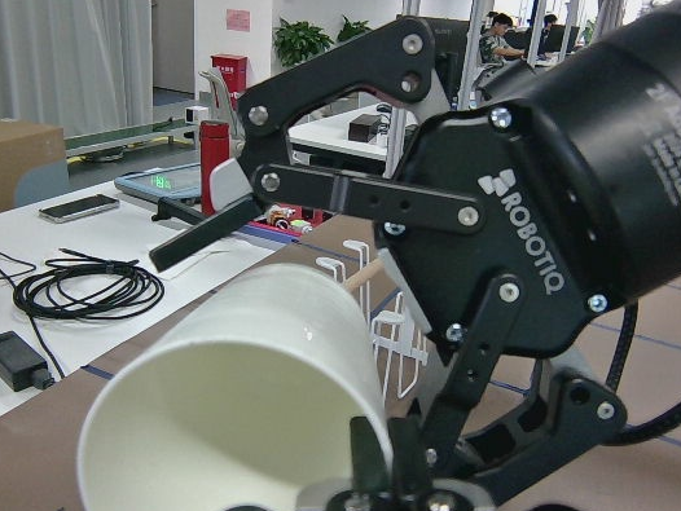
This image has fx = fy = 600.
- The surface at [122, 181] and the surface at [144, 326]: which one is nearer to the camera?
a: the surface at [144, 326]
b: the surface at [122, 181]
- a
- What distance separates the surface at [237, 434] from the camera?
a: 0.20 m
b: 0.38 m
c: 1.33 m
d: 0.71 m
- a
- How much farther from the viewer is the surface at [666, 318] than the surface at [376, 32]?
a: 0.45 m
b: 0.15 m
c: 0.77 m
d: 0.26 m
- c
